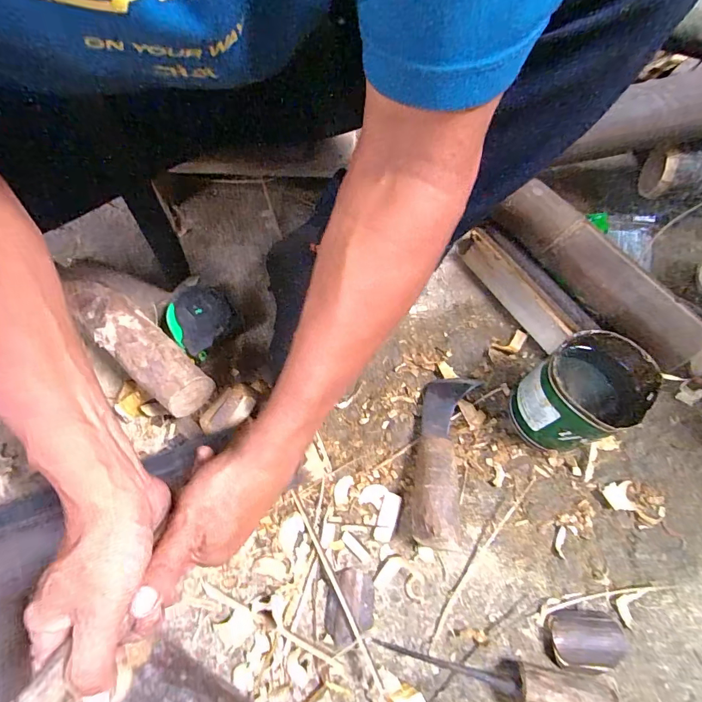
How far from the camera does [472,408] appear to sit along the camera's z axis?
18.90 inches

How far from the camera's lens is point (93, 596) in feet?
0.802

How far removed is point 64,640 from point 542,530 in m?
0.422

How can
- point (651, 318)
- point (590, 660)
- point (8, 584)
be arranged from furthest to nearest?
point (651, 318), point (590, 660), point (8, 584)

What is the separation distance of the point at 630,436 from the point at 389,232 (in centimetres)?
41.2

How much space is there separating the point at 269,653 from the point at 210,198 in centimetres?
56.5

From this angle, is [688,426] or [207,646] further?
[688,426]

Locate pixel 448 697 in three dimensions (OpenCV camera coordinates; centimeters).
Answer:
(9.0, 31.8, 36.6)

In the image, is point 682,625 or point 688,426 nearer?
point 682,625

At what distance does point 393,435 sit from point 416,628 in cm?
19.0

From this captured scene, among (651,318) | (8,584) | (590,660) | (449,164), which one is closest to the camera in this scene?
(449,164)

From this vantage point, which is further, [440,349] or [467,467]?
[440,349]

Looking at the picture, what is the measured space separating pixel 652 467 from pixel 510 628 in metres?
0.243

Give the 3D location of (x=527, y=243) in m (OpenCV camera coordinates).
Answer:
(0.237, -0.145, 0.545)

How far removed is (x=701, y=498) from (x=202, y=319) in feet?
1.981

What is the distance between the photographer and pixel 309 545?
419 millimetres

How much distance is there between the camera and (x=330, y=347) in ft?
0.898

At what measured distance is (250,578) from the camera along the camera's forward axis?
40.8cm

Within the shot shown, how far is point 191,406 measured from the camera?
17.09 inches

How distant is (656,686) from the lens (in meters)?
0.372

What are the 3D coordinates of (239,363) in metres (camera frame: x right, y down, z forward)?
(-0.137, 0.015, 0.504)

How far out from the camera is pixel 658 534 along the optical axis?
1.406ft

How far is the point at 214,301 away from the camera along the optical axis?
49.3 cm
